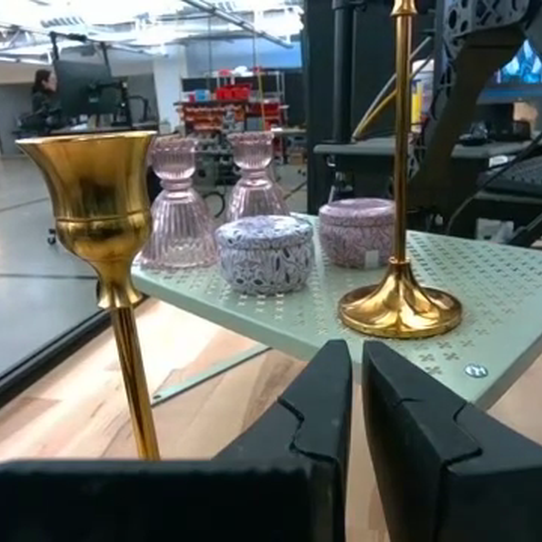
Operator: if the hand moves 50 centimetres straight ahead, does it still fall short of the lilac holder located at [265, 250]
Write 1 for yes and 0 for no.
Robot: 0
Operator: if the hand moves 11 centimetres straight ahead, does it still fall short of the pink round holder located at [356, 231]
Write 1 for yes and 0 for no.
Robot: 1
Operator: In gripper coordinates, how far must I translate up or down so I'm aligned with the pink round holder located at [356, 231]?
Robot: 3.2 centimetres down
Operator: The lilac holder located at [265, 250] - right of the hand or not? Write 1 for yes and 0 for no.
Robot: 0
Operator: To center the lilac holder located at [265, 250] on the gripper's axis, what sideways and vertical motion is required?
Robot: 3.9 centimetres left, then 3.3 centimetres down
